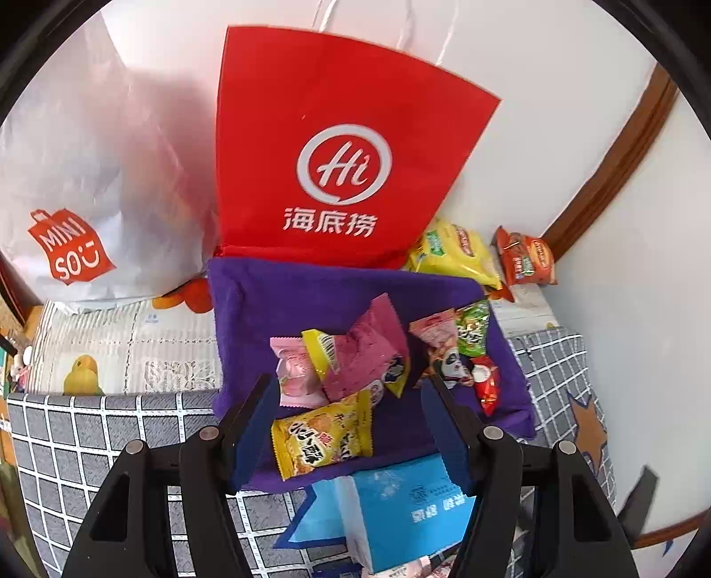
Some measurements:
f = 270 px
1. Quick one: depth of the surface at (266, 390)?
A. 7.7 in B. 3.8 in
B
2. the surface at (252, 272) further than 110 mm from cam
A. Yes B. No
A
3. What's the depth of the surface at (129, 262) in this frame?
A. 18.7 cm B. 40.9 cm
A
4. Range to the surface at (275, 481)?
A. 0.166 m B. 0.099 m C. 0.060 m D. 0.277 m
A
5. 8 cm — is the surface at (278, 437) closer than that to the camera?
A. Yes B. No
B
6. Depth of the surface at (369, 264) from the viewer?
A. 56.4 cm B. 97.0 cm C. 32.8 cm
C
